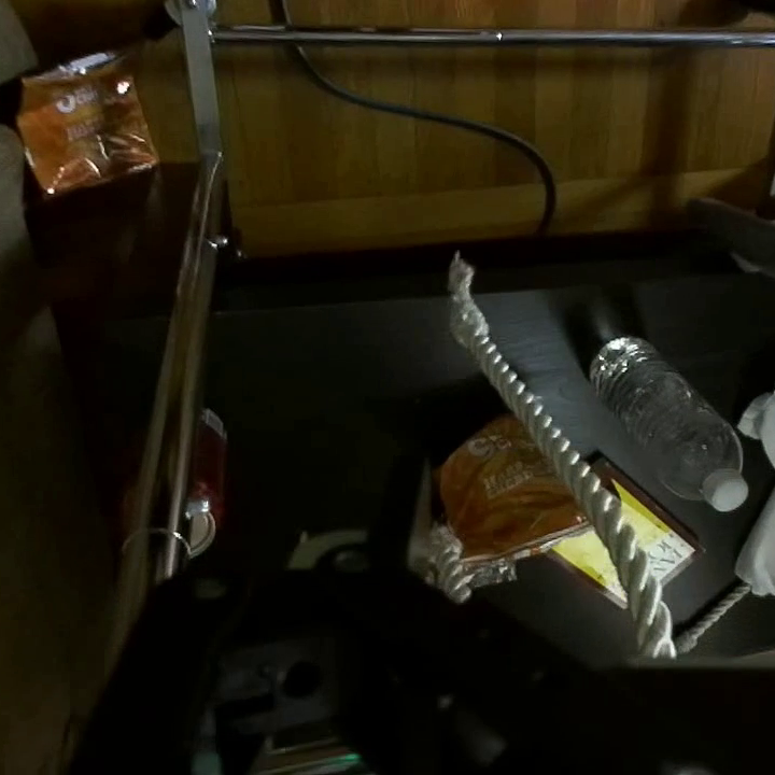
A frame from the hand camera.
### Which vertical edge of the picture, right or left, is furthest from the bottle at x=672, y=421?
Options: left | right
left

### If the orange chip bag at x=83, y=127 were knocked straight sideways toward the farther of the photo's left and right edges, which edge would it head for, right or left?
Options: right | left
right

